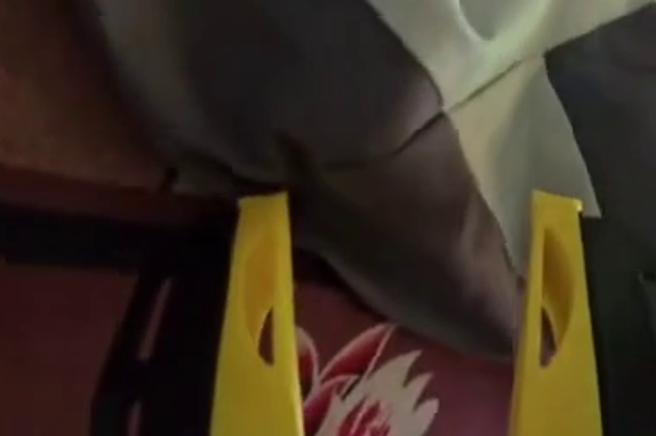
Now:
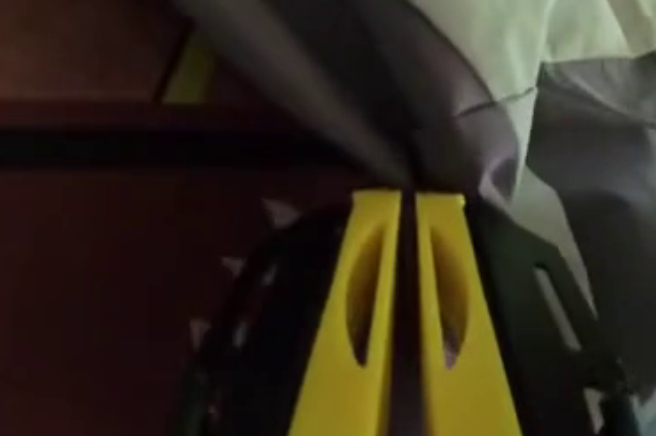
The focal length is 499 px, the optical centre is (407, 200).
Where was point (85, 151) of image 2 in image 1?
[45, 239]
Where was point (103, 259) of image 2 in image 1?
[56, 375]
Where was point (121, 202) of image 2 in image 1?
[84, 310]
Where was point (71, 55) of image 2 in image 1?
[41, 107]
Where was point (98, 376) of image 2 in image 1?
out of view
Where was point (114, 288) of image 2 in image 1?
[66, 408]
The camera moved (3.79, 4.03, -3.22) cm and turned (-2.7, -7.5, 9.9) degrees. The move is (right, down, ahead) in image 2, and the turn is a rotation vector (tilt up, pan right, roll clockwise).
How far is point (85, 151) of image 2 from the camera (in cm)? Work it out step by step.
Match in image 1: (45, 239)
Lens distortion: too large to triangulate
Depth ≈ 16.7 cm
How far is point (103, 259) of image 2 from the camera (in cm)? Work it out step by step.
Match in image 1: (56, 375)
Lens distortion: too large to triangulate
Depth ≈ 17.1 cm
